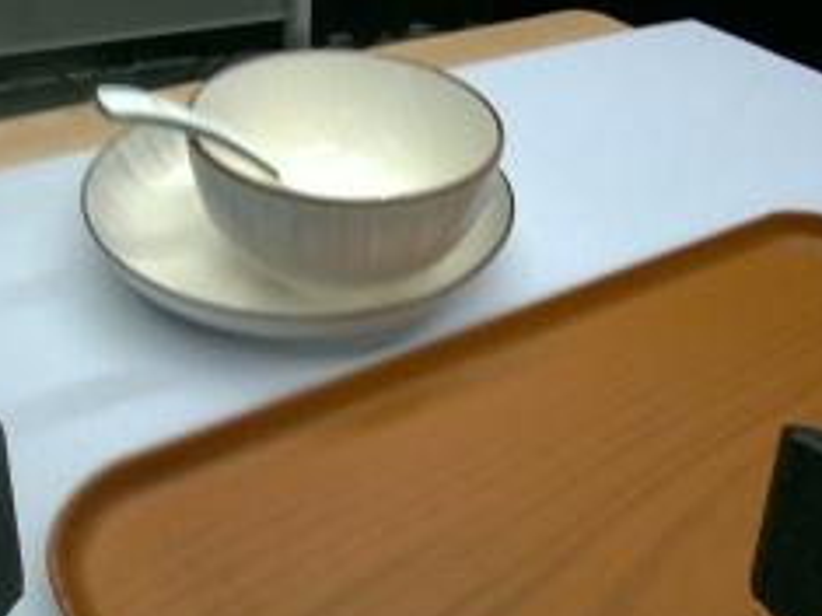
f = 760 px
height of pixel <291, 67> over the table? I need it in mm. Its height is 70mm.
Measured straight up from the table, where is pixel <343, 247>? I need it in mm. Its height is 54mm.
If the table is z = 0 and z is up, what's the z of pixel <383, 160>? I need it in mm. It's 43mm up.
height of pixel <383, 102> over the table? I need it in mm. It's 61mm up.
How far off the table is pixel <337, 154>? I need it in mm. It's 43mm up.
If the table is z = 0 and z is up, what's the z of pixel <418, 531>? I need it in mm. Its height is 0mm.
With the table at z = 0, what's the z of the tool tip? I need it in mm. The drop is 110mm.
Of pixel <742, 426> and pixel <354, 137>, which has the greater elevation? It's pixel <354, 137>.
